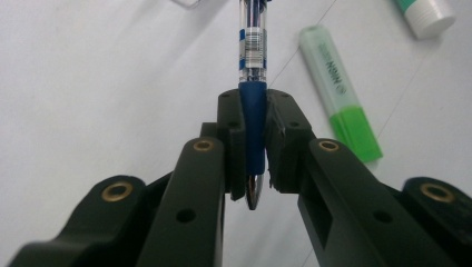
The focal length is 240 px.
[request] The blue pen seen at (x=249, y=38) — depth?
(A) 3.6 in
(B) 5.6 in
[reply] (A)
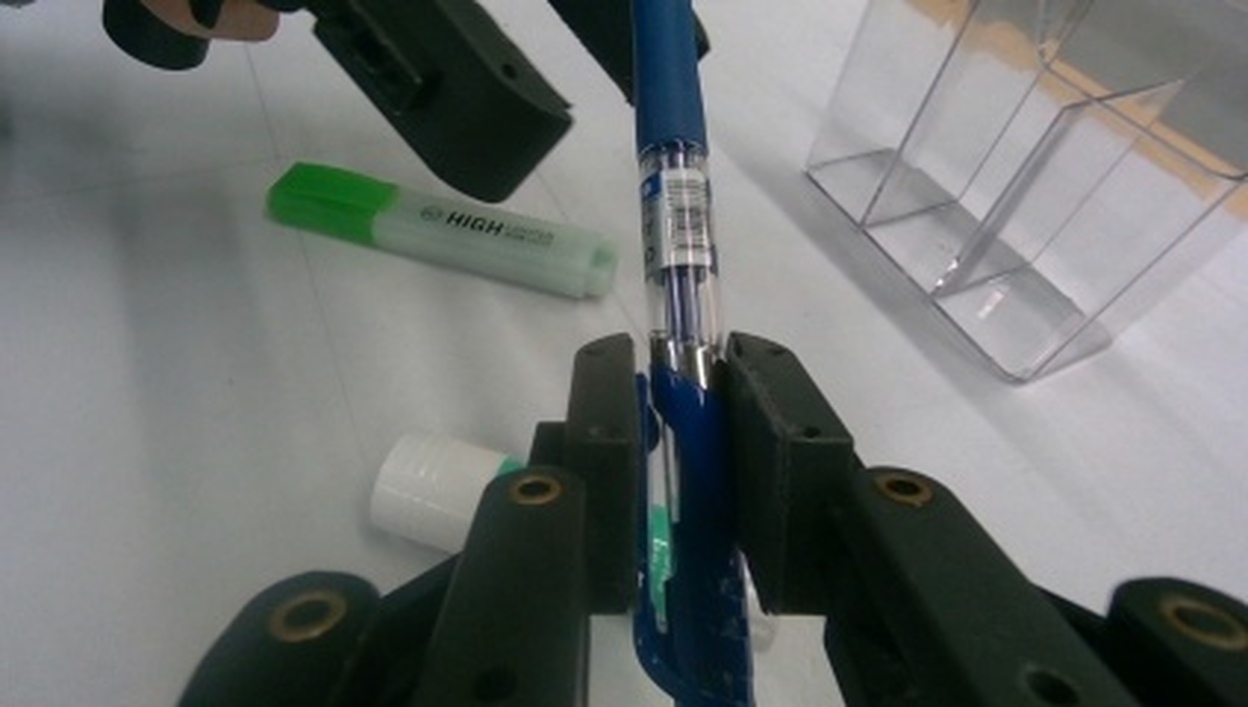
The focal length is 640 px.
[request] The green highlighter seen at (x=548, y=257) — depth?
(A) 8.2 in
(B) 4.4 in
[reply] (A)
